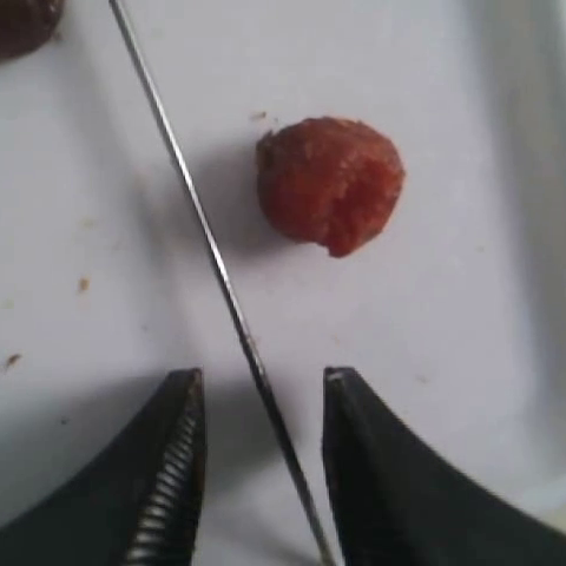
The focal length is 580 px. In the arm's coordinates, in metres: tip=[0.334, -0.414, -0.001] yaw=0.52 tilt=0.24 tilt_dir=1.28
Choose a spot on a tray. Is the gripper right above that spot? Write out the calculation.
Tray: pixel (484, 315)
Going straight down, the gripper lands at: (260, 399)
Gap right in the image ≈ 0.051 m
Gap up in the image ≈ 0.017 m
Image right, in the arm's axes = (cos(yaw), sin(yaw)) = (cos(0.52), sin(0.52)) = (0.868, 0.497)
Image up, in the arm's axes = (-sin(yaw), cos(yaw)) = (-0.497, 0.868)
Move = gap right × image right + gap up × image up = 0.051 × (0.868, 0.497) + 0.017 × (-0.497, 0.868) = (0.036, 0.040) m
Target = tip + move = (0.334, -0.414) + (0.036, 0.040) = (0.370, -0.374) m
Distance to move = √(0.036² + 0.040²) = 0.054 m
Lined up (within 0.02 m)? 0.054 ≥ 0.02, so no
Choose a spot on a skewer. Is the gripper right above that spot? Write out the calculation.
Skewer: pixel (124, 22)
Going straight down, the gripper lands at: (260, 399)
Gap right in the image ≈ -0.025 m
Gap up in the image ≈ 0.077 m
Image right, in the arm's axes = (cos(yaw), sin(yaw)) = (cos(0.52), sin(0.52)) = (0.868, 0.497)
Image up, in the arm's axes = (-sin(yaw), cos(yaw)) = (-0.497, 0.868)
Move = gap right × image right + gap up × image up = -0.025 × (0.868, 0.497) + 0.077 × (-0.497, 0.868) = (-0.060, 0.054) m
Target = tip + move = (0.334, -0.414) + (-0.060, 0.054) = (0.274, -0.360) m
Distance to move = √((-0.060)² + 0.054²) = 0.081 m
Lined up (within 0.02 m)? 0.081 ≥ 0.02, so no
